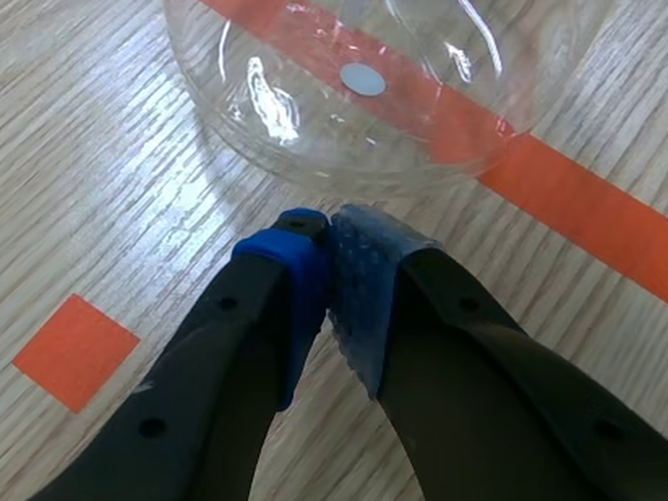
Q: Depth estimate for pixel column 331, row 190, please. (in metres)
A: 0.16 metres
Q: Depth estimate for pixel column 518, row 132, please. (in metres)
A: 0.16 metres
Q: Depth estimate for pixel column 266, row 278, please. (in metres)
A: 0.10 metres
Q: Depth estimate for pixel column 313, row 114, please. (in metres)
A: 0.16 metres
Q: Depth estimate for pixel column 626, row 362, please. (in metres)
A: 0.14 metres
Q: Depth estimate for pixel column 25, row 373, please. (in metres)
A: 0.13 metres
